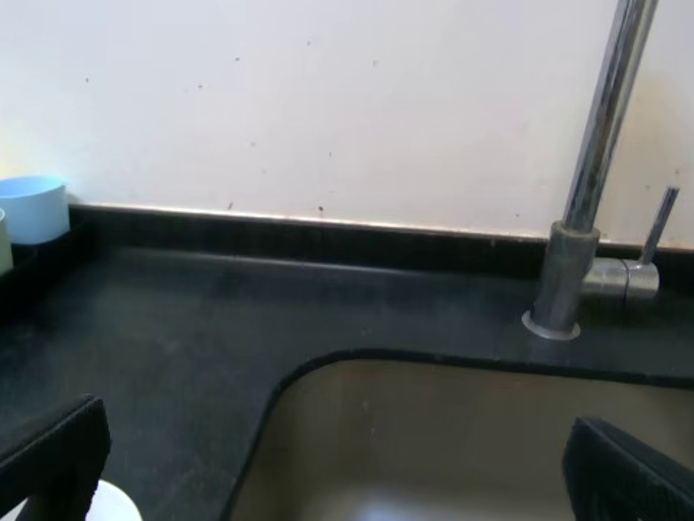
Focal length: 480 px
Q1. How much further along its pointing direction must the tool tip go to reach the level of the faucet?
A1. 24.9 cm

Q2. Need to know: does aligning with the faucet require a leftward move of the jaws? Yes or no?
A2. No

